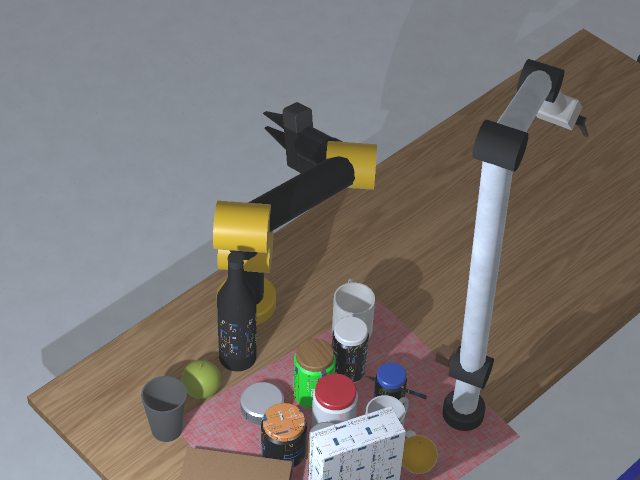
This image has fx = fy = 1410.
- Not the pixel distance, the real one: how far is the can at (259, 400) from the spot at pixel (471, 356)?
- 44 cm
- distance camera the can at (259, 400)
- 275 cm
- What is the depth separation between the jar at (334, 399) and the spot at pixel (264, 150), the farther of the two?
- 160 cm
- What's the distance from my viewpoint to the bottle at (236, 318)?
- 272 cm
